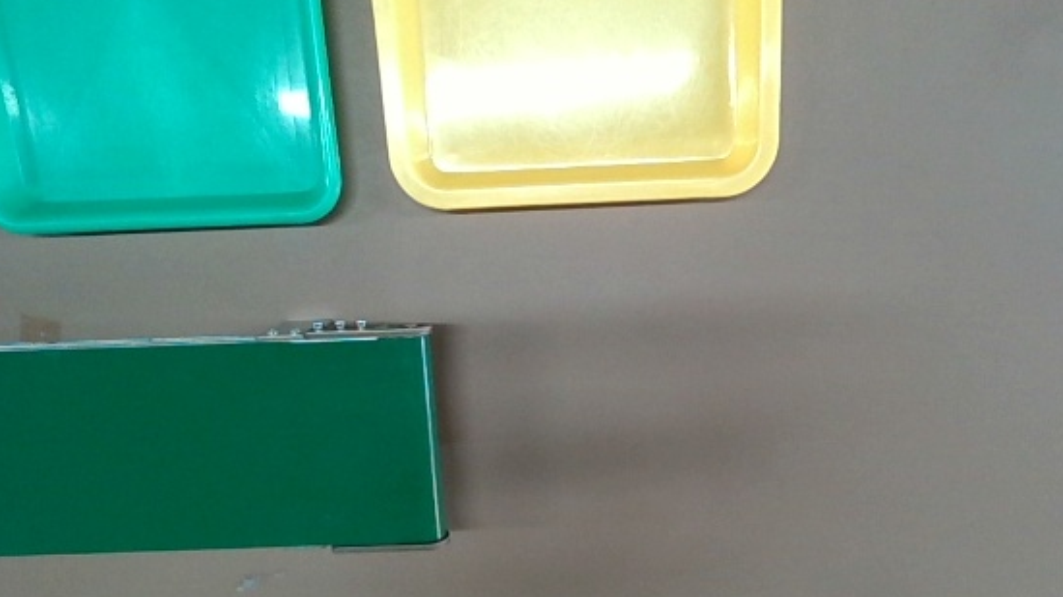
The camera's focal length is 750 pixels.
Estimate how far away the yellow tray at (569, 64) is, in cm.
49.7
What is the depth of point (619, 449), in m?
0.591
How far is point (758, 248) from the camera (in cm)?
55.1
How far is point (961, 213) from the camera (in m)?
0.546
